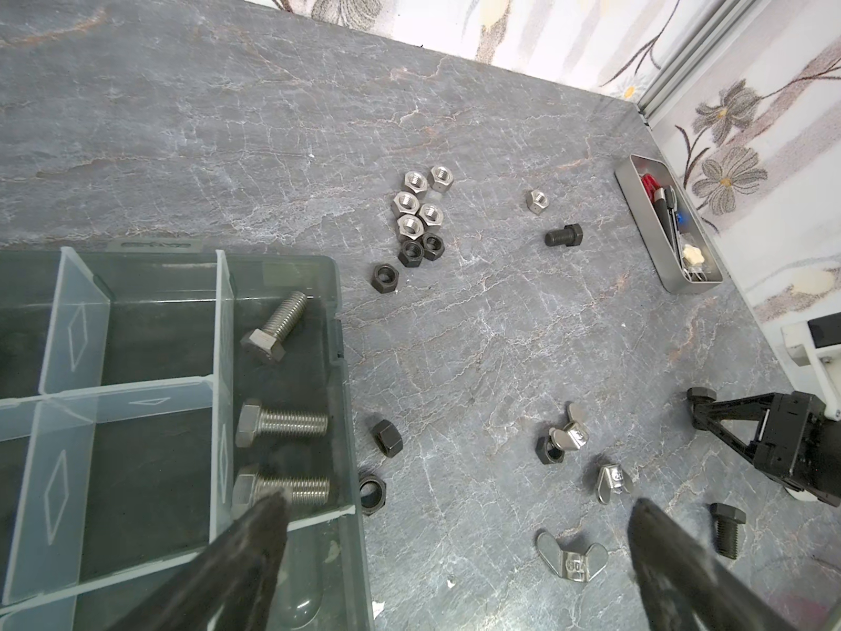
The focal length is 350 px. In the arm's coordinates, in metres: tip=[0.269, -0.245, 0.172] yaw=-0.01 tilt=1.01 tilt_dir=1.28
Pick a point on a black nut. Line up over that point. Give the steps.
Black nut: at (371, 492)
Going straight down, the gripper lands at: (367, 513)
Error right in the image ≈ 0.011 m
Error up in the image ≈ 0.011 m
Image right, in the arm's axes = (cos(yaw), sin(yaw)) = (cos(-0.01), sin(-0.01)) = (1.000, -0.010)
Image up, in the arm's axes = (-sin(yaw), cos(yaw)) = (0.010, 1.000)
Move = error right × image right + error up × image up = 0.011 × (1.000, -0.010) + 0.011 × (0.010, 1.000) = (0.011, 0.011) m
New position = tip + move = (0.269, -0.245) + (0.011, 0.011) = (0.280, -0.234) m
Length of the move = √(0.011² + 0.011²) = 0.016 m
Lined up to begin with (within 0.02 m)? 0.016 < 0.02, so yes
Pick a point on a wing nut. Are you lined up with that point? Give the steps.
Wing nut: at (570, 560)
Going straight down, the gripper lands at: (367, 513)
Error right in the image ≈ 0.156 m
Error up in the image ≈ -0.030 m
Image right, in the arm's axes = (cos(yaw), sin(yaw)) = (cos(-0.01), sin(-0.01)) = (1.000, -0.010)
Image up, in the arm's axes = (-sin(yaw), cos(yaw)) = (0.010, 1.000)
Move = error right × image right + error up × image up = 0.156 × (1.000, -0.010) + (-0.030) × (0.010, 1.000) = (0.156, -0.032) m
New position = tip + move = (0.269, -0.245) + (0.156, -0.032) = (0.425, -0.277) m
Length of the move = √(0.156² + (-0.032)²) = 0.159 m
Lined up (within 0.02 m)? 0.159 ≥ 0.02, so no
